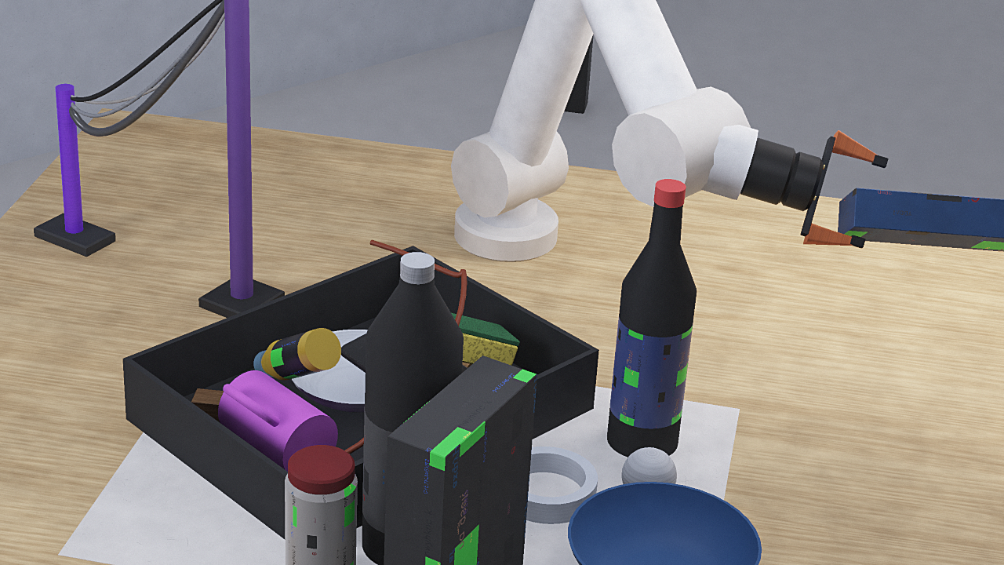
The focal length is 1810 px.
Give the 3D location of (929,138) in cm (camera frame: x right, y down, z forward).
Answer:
(108.8, -36.6, 460.3)

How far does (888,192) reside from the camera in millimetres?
1835

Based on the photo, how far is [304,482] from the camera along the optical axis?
5.150 ft

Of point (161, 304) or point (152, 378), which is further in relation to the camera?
point (161, 304)

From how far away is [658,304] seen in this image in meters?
1.801

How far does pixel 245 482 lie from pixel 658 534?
40.6cm

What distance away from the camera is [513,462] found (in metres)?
1.633

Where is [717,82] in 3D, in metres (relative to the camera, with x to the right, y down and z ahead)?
(0.576, -0.534, 4.848)

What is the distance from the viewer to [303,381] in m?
1.955

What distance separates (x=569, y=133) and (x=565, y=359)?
2583 millimetres

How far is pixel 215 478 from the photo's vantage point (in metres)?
1.804

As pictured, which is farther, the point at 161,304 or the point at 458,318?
the point at 161,304

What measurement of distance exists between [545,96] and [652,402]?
1.499 ft

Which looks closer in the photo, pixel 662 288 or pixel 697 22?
pixel 662 288

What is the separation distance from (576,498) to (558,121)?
577 millimetres

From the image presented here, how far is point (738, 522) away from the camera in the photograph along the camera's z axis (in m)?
1.738

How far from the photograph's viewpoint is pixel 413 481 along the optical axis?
5.019ft
